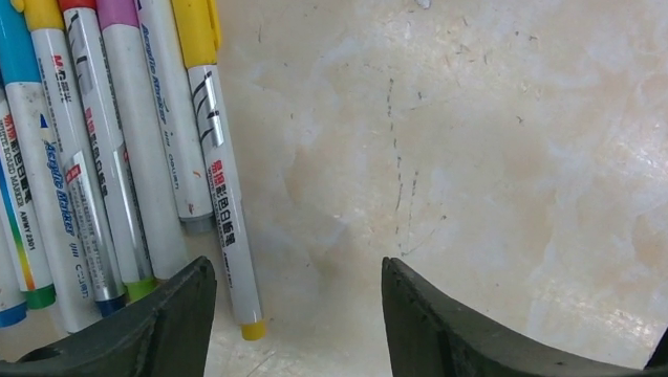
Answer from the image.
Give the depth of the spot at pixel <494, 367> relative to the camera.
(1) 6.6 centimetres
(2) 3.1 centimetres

(1)

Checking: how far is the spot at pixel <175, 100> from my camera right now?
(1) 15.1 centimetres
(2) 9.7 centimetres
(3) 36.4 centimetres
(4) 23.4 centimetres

(1)

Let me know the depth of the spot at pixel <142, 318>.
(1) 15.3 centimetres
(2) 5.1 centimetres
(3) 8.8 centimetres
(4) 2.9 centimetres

(3)

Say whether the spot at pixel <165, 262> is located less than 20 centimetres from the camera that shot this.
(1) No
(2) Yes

(2)

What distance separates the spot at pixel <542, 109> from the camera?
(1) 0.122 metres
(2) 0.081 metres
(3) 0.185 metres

(3)

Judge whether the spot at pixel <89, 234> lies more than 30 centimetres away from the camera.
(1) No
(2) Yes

(1)

